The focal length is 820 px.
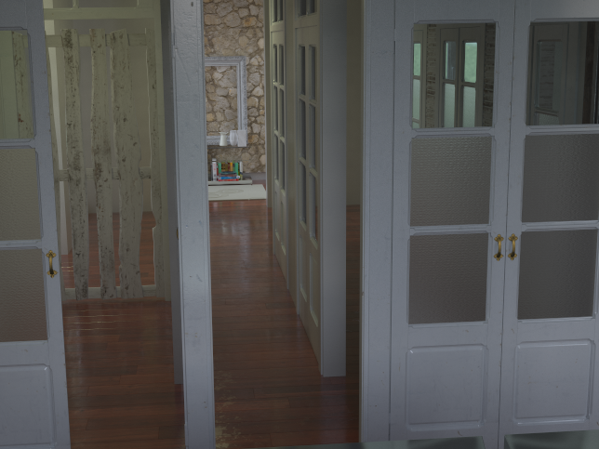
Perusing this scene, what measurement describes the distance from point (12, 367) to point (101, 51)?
314 cm

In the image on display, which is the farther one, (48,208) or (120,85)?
(120,85)

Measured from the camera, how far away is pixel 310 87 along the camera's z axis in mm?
5201

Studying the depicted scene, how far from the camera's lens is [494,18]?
3485 millimetres

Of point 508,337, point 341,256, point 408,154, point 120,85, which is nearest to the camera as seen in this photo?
point 408,154

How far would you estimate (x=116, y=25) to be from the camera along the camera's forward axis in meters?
9.37

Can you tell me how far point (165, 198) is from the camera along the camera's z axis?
6.29m

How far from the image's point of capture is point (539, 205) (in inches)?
146

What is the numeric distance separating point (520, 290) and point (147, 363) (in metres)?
2.51

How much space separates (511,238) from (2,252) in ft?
7.26

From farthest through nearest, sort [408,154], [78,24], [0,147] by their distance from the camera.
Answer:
[78,24], [408,154], [0,147]

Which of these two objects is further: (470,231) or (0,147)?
(470,231)

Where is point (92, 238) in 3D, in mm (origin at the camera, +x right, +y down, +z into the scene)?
(-2166, 146, 8533)

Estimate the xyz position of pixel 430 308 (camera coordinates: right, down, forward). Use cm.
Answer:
(58, 37, 375)

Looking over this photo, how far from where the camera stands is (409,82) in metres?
3.50

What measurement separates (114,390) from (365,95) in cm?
243

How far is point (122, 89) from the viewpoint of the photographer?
241 inches

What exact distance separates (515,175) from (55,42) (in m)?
3.80

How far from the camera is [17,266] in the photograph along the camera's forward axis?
11.4 ft

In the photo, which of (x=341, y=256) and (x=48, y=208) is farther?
(x=341, y=256)

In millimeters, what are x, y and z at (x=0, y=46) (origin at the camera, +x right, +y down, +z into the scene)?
(-1213, -721, 3263)

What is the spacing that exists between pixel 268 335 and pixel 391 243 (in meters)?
2.26

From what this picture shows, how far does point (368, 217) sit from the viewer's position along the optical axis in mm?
3604
